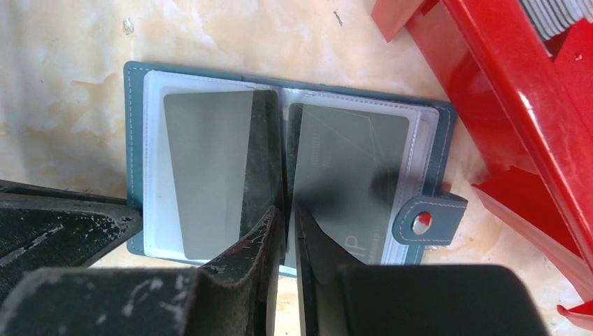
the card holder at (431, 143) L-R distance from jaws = Right: 2.5 inches.
